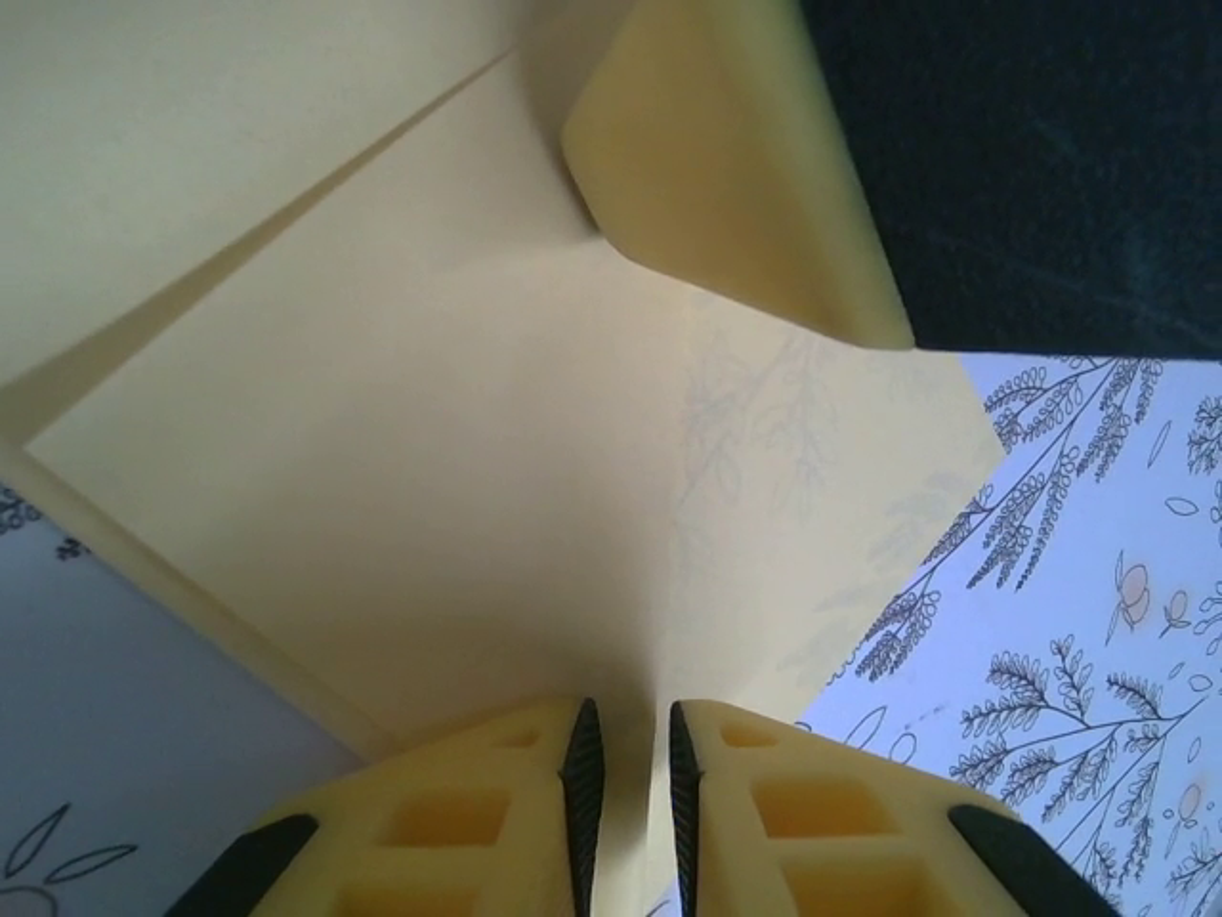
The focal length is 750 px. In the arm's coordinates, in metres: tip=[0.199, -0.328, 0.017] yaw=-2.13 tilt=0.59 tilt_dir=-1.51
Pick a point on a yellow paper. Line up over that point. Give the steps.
Yellow paper: at (482, 467)
Where the gripper would land: (618, 720)
Offset right in the picture: about -0.017 m
Offset up in the picture: about 0.035 m
Picture right, in the arm's axes = (cos(yaw), sin(yaw)) = (cos(-2.13), sin(-2.13)) = (-0.531, -0.848)
Picture up, in the arm's axes = (-sin(yaw), cos(yaw)) = (0.848, -0.531)
Move = offset right * picture right + offset up * picture up = -0.017 * (-0.531, -0.848) + 0.035 * (0.848, -0.531) = (0.039, -0.004) m
New position = tip + move = (0.199, -0.328) + (0.039, -0.004) = (0.238, -0.332) m
Distance to move = sqrt(0.039^2 + (-0.004)^2) = 0.039 m
Already lined up (within 0.02 m)? 0.039 >= 0.02, so no
